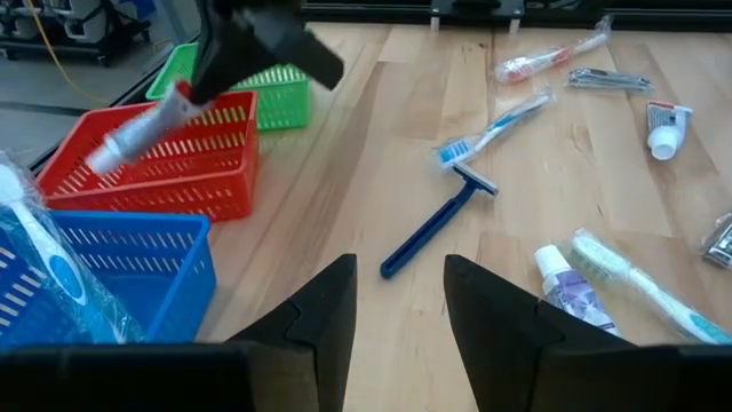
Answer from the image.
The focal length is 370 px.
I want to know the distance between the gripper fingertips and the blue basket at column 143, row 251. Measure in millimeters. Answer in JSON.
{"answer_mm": 216}

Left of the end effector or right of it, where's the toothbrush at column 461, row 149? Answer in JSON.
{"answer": "right"}

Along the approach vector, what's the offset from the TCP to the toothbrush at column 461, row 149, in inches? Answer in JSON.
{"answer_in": 8.7}

